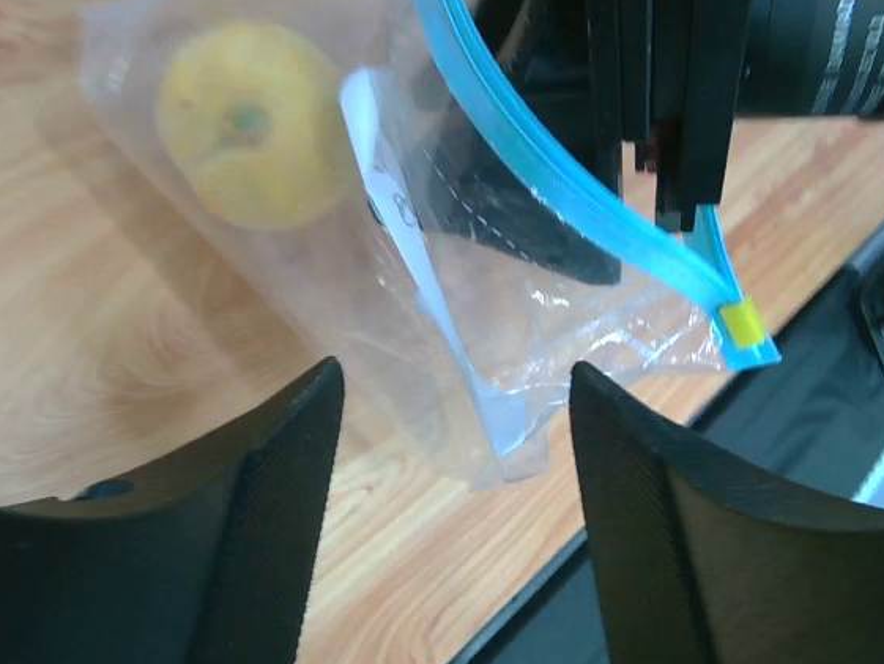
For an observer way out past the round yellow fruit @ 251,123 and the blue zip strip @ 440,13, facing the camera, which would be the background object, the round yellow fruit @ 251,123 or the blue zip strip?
the blue zip strip

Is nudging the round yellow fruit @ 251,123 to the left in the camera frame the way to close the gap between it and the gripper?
no

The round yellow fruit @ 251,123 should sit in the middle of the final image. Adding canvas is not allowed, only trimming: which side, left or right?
right

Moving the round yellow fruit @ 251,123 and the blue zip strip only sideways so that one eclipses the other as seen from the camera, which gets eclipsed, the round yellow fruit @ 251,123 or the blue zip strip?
the round yellow fruit

